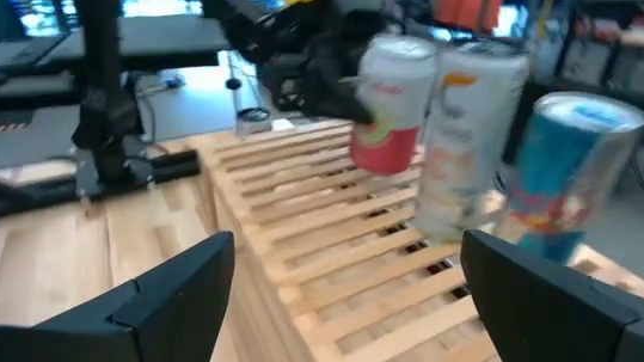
Q: in the gripper frame, how should the end effector translate to align with the can seen at (586, 127)?
A: 14cm right / 1cm up B: 14cm left / 1cm up
Answer:
A: 14cm right / 1cm up
From the tips of the fingers, how far forward along the approach axis is the can seen at (586, 127)?
A: 7cm B: 16cm C: 11cm
Answer:
C: 11cm
